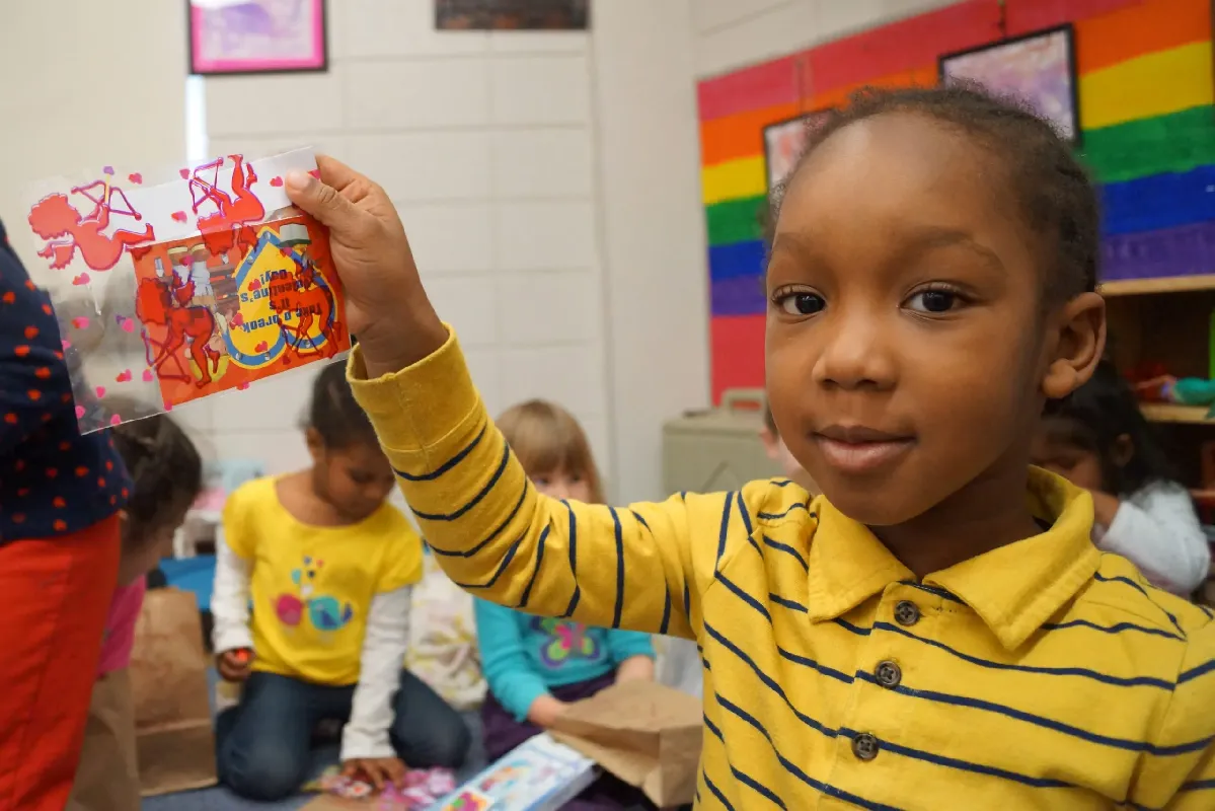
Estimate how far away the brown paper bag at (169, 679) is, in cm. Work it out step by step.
Opposite edges: (164, 587), (178, 791)
True size ≈ 29.9 cm
Apparent size = √((178 − 164)² + (791 − 587)²) = 204 px
Focal length ≈ 920 px
Distance = focal length × true size ÷ apparent size = 920 × 29.9 ÷ 204 = 134.8 cm
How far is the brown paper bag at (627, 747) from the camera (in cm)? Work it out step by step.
Opposite edges: (546, 730), (702, 730)
True size ≈ 19.2 cm
Apparent size = 702 − 546 = 156 px
Distance = focal length × true size ÷ apparent size = 920 × 19.2 ÷ 156 = 113.2 cm
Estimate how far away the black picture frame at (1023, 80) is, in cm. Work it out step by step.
Opposite edges: (939, 78), (1076, 78)
True size ≈ 25.7 cm
Apparent size = 1076 − 939 = 137 px
Distance = focal length × true size ÷ apparent size = 920 × 25.7 ÷ 137 = 172.6 cm
